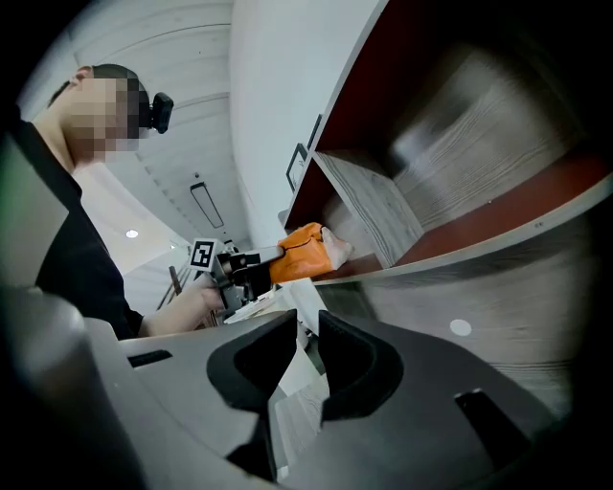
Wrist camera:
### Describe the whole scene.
A person in dark clothing, with a device strapped to their head, works beside a wooden shelf unit with reddish-brown inner surfaces. A gripper with a black-and-white marker holds an orange and white soft package near the shelf. The view is a wide fisheye one, with the camera's own black gripper fingers in the foreground.

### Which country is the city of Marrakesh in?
Marrakesh is in Morocco.

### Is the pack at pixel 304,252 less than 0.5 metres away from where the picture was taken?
yes

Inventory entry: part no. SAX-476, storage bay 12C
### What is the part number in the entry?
SAX-476

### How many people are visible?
Just one

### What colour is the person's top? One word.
Black

